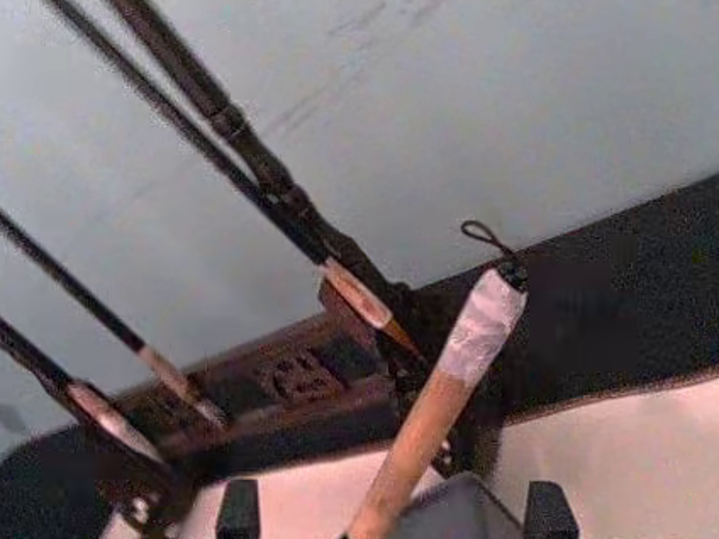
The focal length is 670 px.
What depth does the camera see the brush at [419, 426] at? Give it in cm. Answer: 20.4
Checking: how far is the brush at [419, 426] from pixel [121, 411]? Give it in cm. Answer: 28.2
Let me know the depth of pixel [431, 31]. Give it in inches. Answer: 15.0
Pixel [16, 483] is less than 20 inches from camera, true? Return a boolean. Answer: False
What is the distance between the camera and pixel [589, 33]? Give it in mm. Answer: 357
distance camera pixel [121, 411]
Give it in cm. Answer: 42.4
